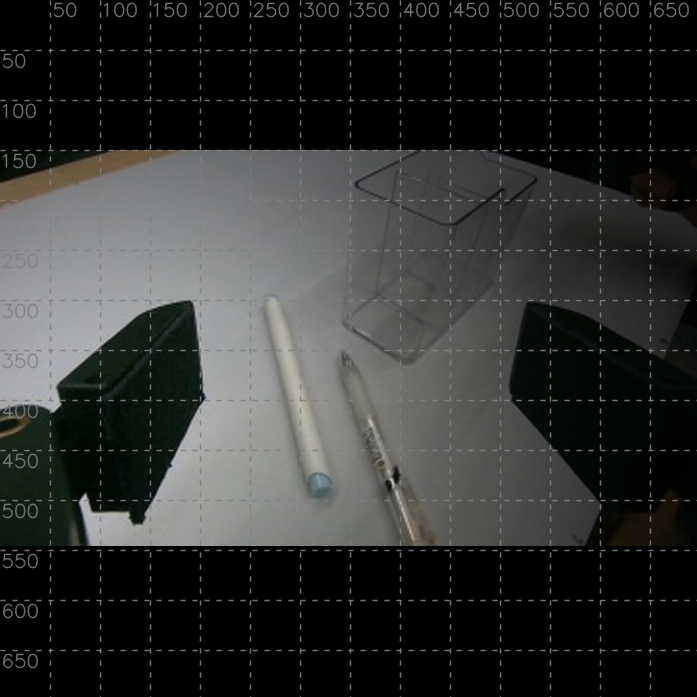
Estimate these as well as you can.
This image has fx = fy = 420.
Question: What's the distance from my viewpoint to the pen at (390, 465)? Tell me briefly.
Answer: Maybe 21.5 centimetres.

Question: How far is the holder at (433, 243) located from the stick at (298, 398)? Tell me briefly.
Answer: ~11.0 centimetres

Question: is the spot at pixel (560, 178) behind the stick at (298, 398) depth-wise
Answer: yes

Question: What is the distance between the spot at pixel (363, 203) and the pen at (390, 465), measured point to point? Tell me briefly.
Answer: approx 13.8 centimetres

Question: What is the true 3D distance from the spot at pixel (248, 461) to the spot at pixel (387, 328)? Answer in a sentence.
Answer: I get 11.8 centimetres.

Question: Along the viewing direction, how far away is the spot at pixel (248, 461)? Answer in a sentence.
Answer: The camera is 21.9 centimetres from the spot at pixel (248, 461).

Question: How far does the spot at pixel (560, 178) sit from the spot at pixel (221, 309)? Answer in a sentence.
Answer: It's about 42.5 centimetres.

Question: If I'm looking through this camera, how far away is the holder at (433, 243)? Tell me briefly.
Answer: Roughly 21.2 centimetres.

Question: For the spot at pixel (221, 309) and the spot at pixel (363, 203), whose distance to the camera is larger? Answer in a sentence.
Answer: It's the spot at pixel (221, 309).

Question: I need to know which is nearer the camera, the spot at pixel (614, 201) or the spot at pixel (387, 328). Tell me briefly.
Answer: Closer: the spot at pixel (387, 328)

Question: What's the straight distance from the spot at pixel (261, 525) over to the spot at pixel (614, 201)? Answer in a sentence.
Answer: That's roughly 48.2 centimetres.

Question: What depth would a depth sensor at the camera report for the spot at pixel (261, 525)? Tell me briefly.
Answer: Somewhere near 19.7 centimetres.

